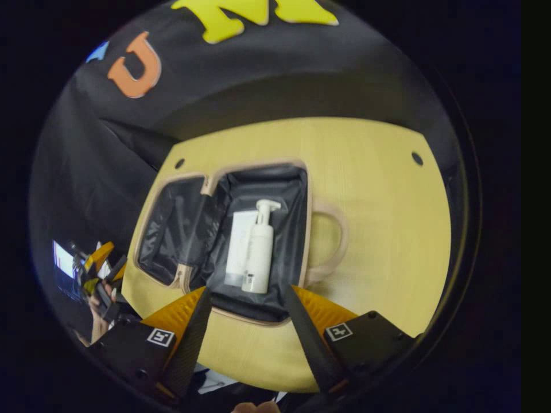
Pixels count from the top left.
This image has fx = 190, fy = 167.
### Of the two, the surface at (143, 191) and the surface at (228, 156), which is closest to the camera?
the surface at (228, 156)

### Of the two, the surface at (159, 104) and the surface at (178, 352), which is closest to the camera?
the surface at (178, 352)

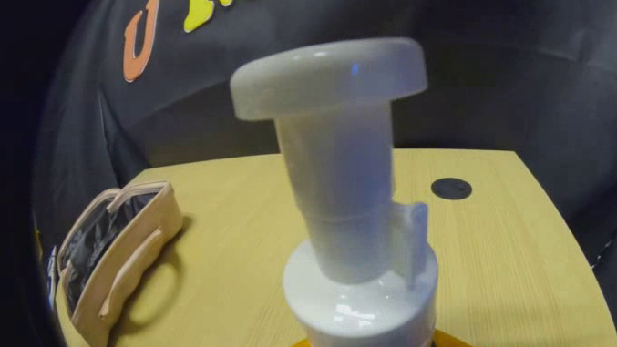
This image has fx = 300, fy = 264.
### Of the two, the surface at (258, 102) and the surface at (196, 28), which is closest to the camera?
the surface at (258, 102)

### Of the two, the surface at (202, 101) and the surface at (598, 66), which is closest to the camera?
the surface at (598, 66)

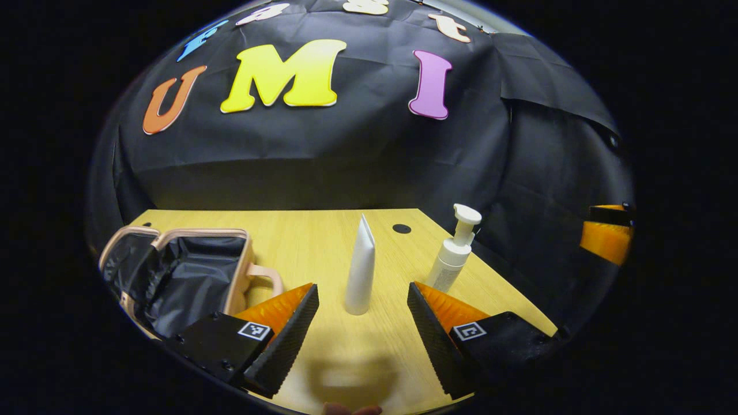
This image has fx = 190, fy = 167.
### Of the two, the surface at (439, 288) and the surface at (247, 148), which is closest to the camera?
the surface at (439, 288)

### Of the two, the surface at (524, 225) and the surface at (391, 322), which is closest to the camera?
the surface at (391, 322)

